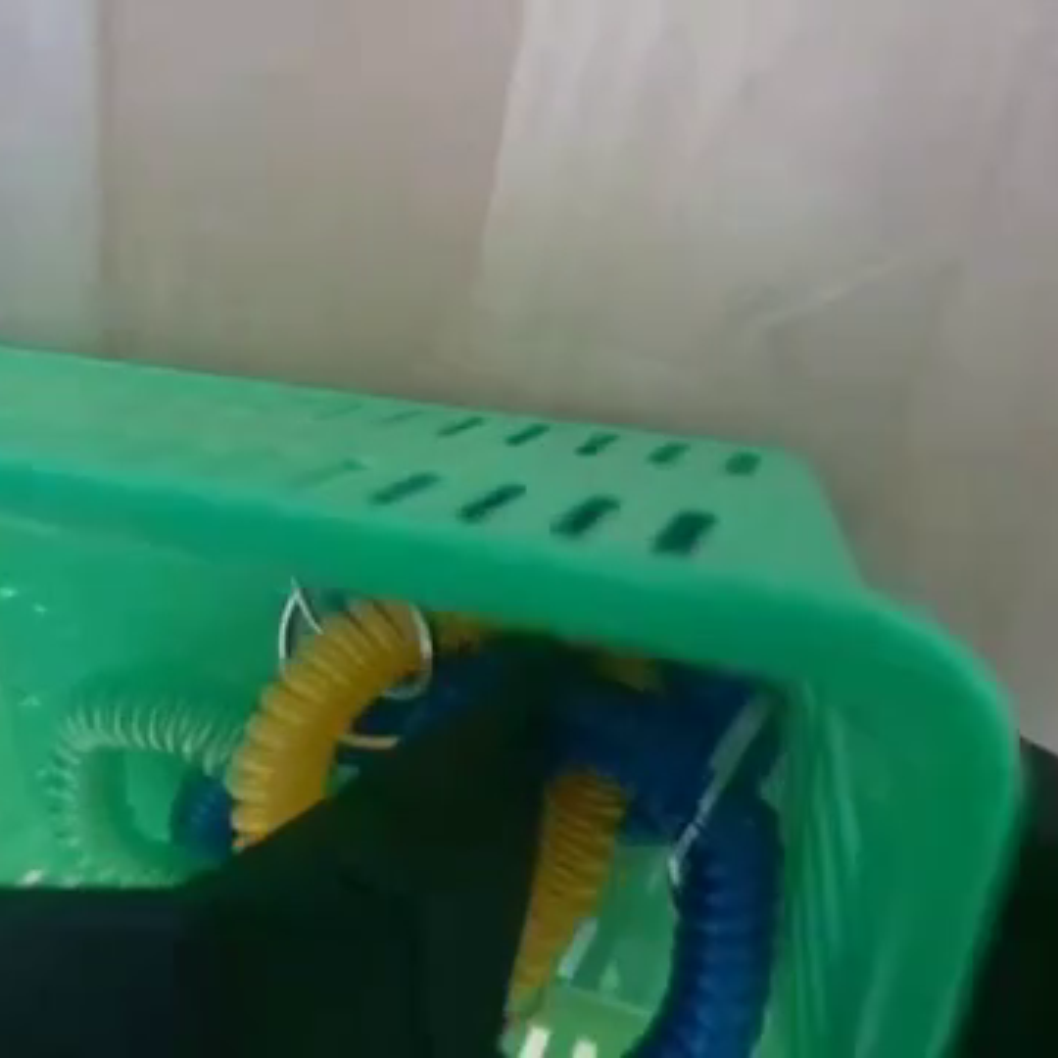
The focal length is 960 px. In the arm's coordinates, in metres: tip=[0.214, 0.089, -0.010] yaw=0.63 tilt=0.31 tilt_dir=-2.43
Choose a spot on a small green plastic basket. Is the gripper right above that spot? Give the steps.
Small green plastic basket: at (536, 559)
Spot straight below the gripper: (693, 704)
Error right in the picture ~ 0.001 m
Error up in the picture ~ 0.037 m
Picture right, in the arm's axes = (cos(yaw), sin(yaw)) = (cos(0.63), sin(0.63)) = (0.808, 0.589)
Picture up, in the arm's axes = (-sin(yaw), cos(yaw)) = (-0.589, 0.808)
Move = error right * picture right + error up * picture up = 0.001 * (0.808, 0.589) + 0.037 * (-0.589, 0.808) = (-0.021, 0.030) m
New position = tip + move = (0.214, 0.089) + (-0.021, 0.030) = (0.193, 0.119) m
Distance to move = sqrt((-0.021)**2 + 0.030**2) = 0.037 m
Lined up (within 0.02 m)? 0.037 >= 0.02, so no
